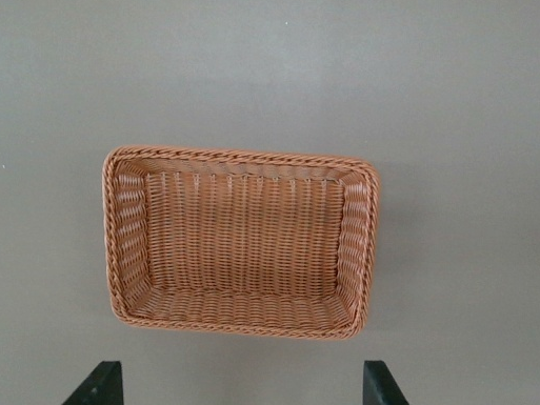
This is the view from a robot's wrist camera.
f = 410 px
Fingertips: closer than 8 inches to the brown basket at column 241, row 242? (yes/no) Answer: no
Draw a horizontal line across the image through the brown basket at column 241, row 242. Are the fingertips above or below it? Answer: below
